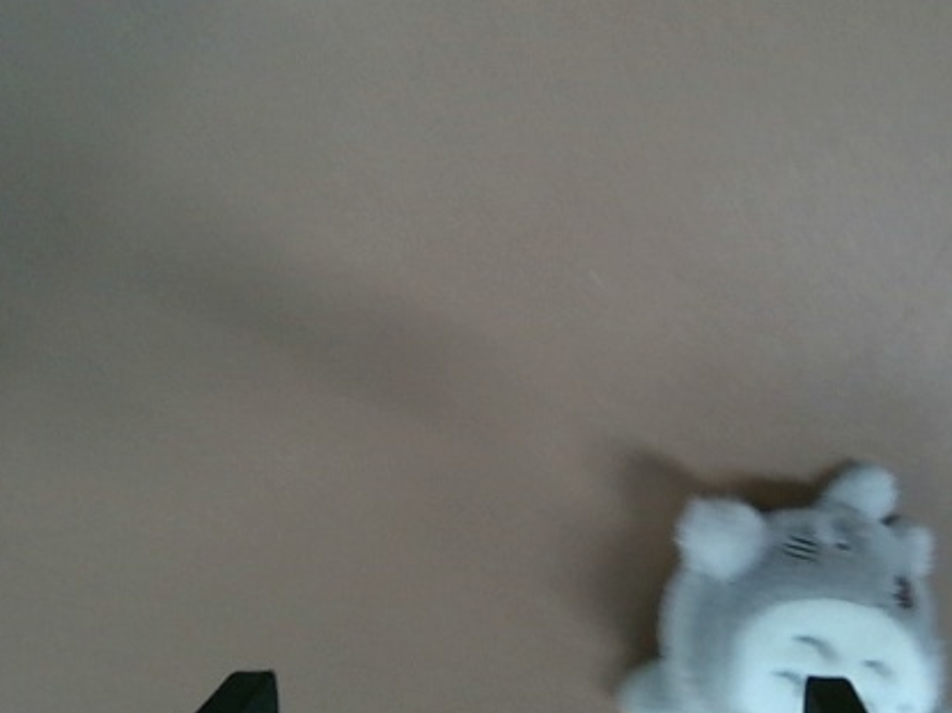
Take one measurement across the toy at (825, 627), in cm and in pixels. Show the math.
True size ≈ 8.8 cm
Opposite edges: (658, 649), (935, 613)
Size in the image = √((935 - 658)² + (649 - 613)²) = 279 px
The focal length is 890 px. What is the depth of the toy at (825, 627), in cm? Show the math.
Distance = focal length · true size / size in the image = 890 · 8.8 / 279 = 28.1 cm
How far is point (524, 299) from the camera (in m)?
0.286
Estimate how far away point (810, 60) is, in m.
0.273
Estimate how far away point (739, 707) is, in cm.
26.6
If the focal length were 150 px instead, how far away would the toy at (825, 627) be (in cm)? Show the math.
Distance = focal length · true size / size in the image = 150 · 8.8 / 279 = 4.7 cm
